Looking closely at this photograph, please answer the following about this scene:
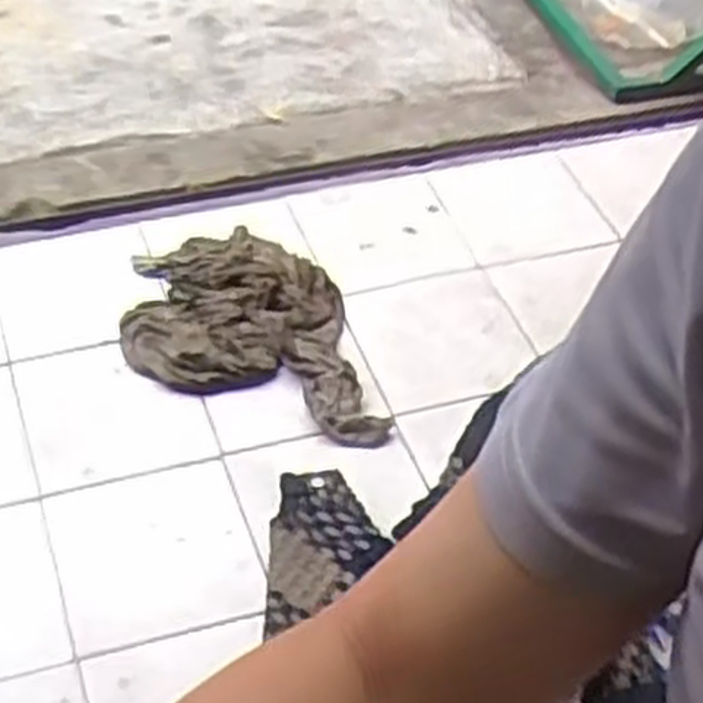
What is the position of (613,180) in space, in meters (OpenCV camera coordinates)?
(0.336, -0.217, 1.500)

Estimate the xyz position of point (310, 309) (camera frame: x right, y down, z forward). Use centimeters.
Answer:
(-4.8, -4.6, 126.7)

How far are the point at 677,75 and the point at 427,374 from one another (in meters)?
0.681

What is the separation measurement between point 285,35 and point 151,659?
1052mm

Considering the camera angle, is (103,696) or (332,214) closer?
(103,696)

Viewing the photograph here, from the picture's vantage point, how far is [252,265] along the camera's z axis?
128.6cm

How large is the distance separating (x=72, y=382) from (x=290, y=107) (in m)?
0.585

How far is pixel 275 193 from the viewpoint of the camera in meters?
1.433

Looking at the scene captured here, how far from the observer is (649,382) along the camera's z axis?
305 millimetres

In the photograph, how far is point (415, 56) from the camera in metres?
1.702

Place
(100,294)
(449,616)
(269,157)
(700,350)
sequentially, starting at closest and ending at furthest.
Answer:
(700,350) → (449,616) → (100,294) → (269,157)

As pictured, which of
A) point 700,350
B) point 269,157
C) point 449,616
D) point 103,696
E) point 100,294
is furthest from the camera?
point 269,157

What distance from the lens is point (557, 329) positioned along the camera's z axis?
1.282m

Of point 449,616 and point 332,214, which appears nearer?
point 449,616

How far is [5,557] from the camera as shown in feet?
3.383

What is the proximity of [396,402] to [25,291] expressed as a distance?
439 millimetres

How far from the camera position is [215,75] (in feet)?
5.315

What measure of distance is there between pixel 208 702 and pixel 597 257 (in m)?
1.088

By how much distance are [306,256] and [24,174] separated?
408mm

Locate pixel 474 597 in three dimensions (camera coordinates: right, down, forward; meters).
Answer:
(0.039, 0.078, 0.348)

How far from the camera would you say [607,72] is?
1718mm

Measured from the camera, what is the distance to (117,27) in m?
1.671
